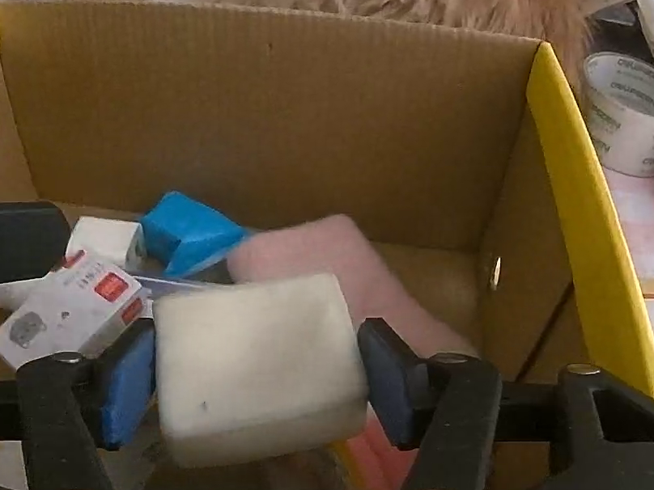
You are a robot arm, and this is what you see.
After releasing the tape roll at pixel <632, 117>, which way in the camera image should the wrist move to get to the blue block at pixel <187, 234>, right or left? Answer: left
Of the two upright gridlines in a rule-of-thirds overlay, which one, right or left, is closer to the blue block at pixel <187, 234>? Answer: left
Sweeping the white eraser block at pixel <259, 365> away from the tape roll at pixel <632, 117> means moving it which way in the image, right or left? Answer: left
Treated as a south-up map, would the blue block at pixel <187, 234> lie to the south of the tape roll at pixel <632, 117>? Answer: no
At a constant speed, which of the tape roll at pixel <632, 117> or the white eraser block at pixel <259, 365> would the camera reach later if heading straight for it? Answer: the tape roll
